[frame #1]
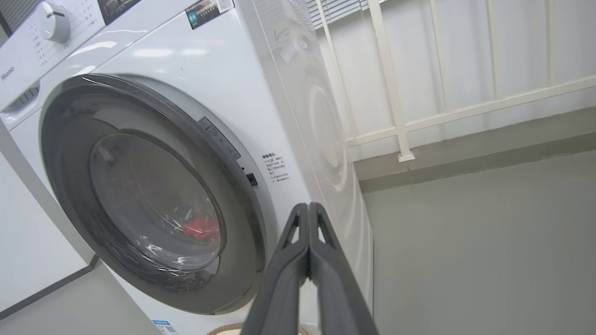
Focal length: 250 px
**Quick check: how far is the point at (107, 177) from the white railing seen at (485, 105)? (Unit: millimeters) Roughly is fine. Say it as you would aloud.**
One thousand four hundred twenty-four millimetres.

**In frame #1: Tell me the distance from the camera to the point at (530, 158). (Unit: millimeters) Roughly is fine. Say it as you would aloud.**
Nine hundred ninety-eight millimetres.

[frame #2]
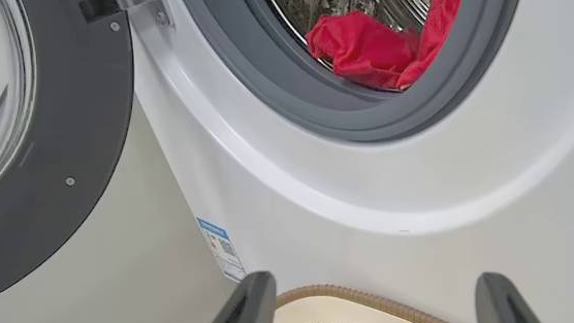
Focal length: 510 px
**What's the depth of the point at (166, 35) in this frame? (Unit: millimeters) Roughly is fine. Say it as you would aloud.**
Five hundred seventy-eight millimetres.

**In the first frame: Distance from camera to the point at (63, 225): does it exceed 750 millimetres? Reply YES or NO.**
YES.

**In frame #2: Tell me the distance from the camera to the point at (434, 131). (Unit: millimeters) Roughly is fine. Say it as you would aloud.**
Three hundred eighty millimetres.

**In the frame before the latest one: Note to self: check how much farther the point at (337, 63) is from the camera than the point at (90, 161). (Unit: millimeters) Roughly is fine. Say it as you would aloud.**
Seven hundred seventy-nine millimetres.

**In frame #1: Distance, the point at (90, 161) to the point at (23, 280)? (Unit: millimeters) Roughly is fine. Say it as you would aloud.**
One thousand eight hundred twenty-three millimetres.

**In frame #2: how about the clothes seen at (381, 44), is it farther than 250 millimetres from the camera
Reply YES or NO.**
YES.

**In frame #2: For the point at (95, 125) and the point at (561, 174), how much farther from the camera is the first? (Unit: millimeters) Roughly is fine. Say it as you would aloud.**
Two hundred fifty-five millimetres.

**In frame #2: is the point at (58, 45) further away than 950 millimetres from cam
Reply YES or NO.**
NO.

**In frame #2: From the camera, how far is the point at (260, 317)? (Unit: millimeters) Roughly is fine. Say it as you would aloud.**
Ninety-four millimetres.

